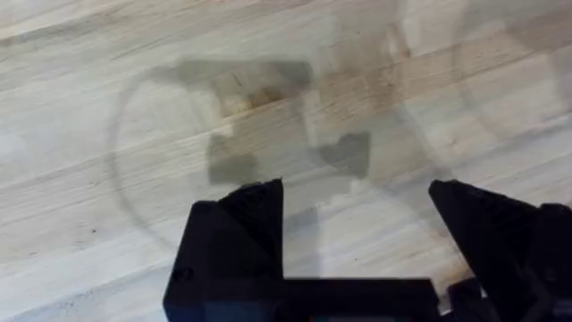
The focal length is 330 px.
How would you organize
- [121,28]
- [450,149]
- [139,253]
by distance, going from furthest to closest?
1. [450,149]
2. [139,253]
3. [121,28]

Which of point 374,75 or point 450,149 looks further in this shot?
point 450,149

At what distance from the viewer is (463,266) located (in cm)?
45.8

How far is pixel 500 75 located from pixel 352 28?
0.678ft

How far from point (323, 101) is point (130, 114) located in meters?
0.21

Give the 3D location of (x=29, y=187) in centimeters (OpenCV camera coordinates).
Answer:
(-27.1, 2.5, 34.8)

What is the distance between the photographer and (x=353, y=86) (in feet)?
1.27

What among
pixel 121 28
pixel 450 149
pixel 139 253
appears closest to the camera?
pixel 121 28

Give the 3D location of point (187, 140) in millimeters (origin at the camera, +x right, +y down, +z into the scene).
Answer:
(-108, -26, 367)

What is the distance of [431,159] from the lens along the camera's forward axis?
42.1 centimetres

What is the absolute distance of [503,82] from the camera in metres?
0.42

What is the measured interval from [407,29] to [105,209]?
16.00 inches

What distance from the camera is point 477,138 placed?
0.43 metres

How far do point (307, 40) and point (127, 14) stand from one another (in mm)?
192

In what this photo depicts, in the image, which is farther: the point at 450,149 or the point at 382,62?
the point at 450,149

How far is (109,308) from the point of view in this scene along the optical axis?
0.39 m

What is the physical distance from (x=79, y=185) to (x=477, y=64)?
494mm

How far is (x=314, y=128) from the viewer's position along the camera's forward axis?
15.30 inches

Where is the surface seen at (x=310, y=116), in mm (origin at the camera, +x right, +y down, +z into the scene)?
(32, -56, 385)

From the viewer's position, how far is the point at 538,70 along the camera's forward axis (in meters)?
0.42

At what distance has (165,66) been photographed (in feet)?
1.15

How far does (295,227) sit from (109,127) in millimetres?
241

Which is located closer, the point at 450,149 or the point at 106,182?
the point at 106,182
